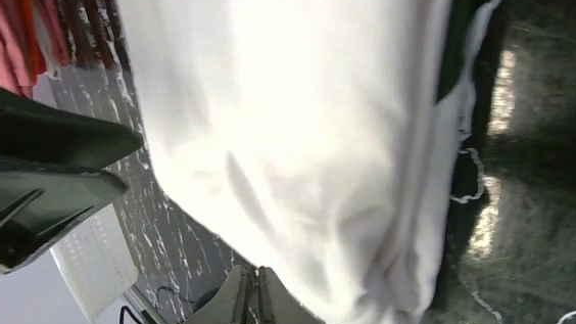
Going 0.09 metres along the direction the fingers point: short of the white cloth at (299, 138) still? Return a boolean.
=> false
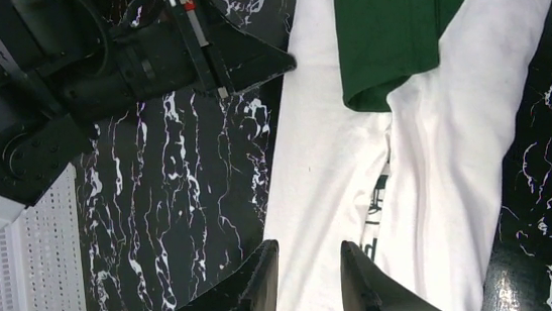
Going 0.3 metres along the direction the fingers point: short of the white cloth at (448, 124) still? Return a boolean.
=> false
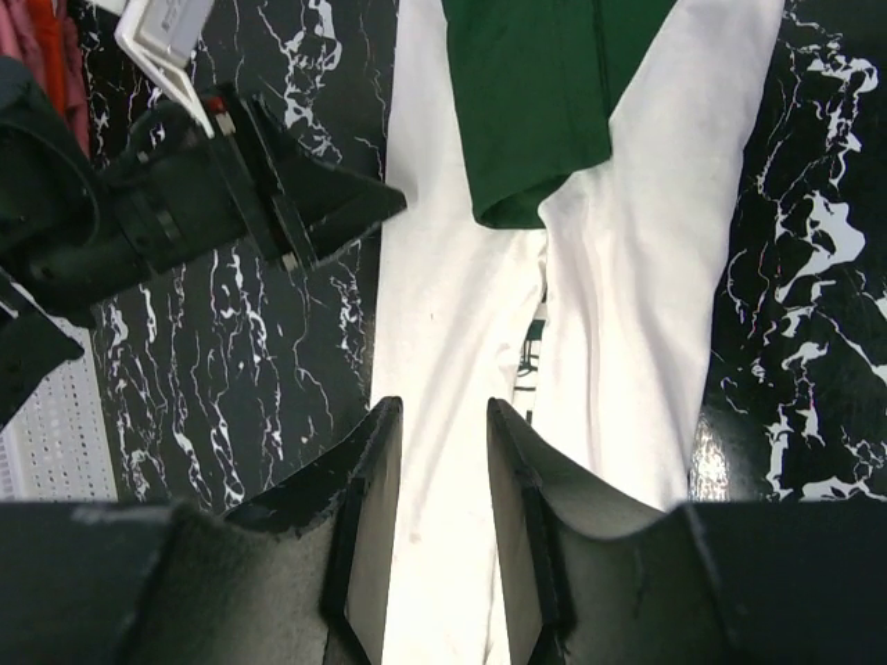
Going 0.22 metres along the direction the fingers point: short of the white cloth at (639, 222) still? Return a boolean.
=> false
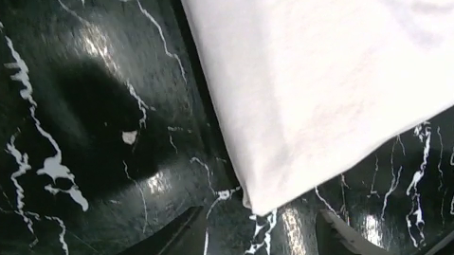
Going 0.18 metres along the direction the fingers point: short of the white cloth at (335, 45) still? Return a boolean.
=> false
